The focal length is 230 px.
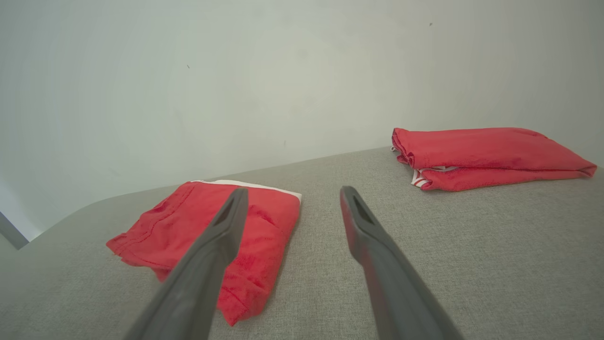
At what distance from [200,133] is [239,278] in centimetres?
57.2

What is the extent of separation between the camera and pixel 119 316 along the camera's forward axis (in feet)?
0.720

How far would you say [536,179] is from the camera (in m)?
0.271

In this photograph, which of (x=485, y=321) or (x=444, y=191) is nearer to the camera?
(x=485, y=321)

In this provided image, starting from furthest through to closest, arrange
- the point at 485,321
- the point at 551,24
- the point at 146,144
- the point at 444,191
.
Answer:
the point at 146,144, the point at 551,24, the point at 444,191, the point at 485,321

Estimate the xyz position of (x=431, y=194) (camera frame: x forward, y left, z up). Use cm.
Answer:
(28.7, -16.0, -0.8)

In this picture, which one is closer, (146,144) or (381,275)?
(381,275)

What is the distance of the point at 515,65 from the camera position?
1.699 ft

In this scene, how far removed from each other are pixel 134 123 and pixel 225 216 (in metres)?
0.753

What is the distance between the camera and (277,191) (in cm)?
30.7

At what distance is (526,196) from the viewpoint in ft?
0.831

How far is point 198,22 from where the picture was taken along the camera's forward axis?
53.3cm

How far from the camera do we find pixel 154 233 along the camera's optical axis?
0.231 meters

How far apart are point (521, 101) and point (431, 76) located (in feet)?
0.788

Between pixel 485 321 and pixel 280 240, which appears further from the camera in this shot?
pixel 280 240

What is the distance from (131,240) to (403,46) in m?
0.625

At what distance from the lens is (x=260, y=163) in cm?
68.9

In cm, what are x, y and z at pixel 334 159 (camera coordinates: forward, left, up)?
(46.1, -6.5, 5.8)

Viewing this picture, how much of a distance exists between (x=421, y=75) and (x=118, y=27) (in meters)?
0.748

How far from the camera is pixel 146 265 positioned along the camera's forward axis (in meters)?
0.206

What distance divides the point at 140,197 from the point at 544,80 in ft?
3.072

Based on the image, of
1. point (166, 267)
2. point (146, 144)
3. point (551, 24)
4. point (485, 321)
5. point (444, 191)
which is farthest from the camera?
point (146, 144)

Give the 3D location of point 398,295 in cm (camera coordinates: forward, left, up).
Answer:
(6.1, -2.6, -2.8)
